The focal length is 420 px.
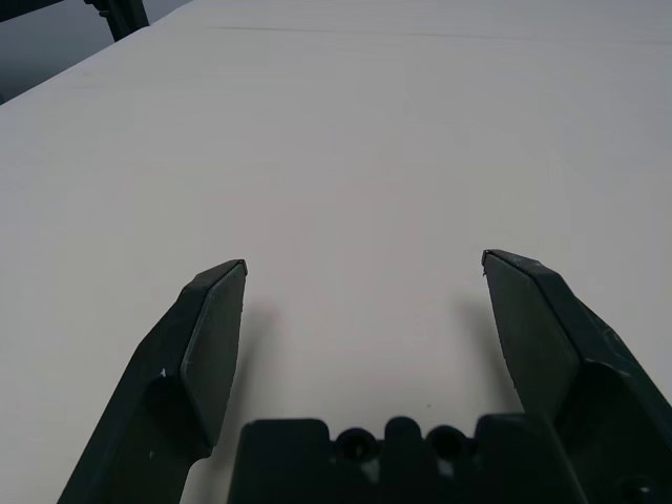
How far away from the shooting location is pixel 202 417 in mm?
84

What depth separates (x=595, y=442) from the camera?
7.6cm

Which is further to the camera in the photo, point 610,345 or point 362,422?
point 362,422

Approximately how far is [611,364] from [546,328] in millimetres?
17

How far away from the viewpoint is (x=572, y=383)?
0.252ft

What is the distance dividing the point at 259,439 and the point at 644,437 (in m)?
0.060

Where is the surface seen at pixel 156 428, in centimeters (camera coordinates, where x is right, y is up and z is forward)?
(-3.3, -3.2, 7.6)

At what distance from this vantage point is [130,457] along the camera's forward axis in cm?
6.8

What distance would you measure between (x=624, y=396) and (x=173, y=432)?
0.269ft

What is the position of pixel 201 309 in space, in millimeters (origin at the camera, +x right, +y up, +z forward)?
(-30, -12, 93)

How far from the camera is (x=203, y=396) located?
85 millimetres

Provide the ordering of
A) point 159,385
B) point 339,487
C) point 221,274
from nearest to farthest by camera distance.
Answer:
point 339,487 → point 159,385 → point 221,274

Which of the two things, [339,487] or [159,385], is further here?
[159,385]

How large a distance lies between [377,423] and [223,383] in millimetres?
47

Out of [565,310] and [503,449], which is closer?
[503,449]

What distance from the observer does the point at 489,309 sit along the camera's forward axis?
150 mm

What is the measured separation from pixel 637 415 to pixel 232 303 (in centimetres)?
9.1

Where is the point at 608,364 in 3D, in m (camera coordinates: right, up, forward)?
(0.048, -0.019, 0.072)

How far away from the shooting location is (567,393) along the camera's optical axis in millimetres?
78

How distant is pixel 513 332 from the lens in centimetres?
10.6

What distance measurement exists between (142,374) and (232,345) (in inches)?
1.36

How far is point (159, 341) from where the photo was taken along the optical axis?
0.084 m

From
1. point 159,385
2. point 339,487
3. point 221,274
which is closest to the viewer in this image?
point 339,487
